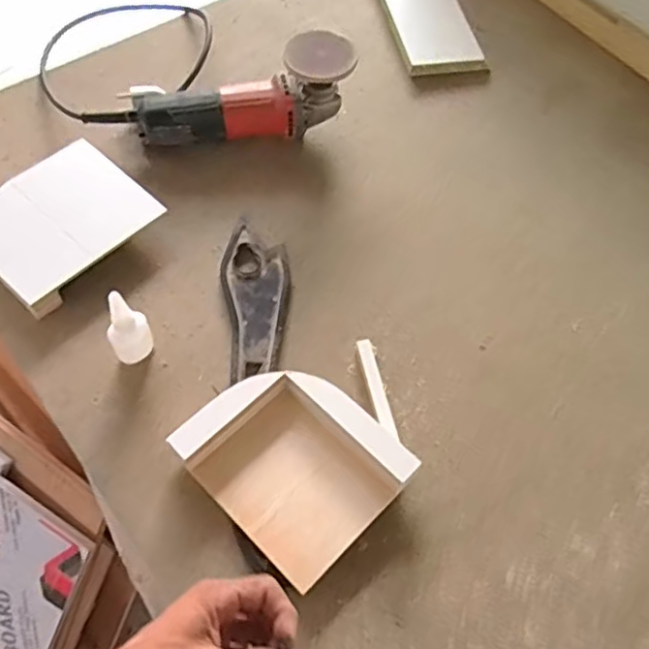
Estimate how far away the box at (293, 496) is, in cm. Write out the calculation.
Endpoints: (222, 391), (363, 532)
True size ≈ 18.5 cm
Size in pixels = √((363 - 222)² + (532 - 391)²) = 199 px
Focal length ≈ 650 px
Distance from the camera = focal length · true size / size in pixels = 650 · 18.5 / 199 = 60.4 cm
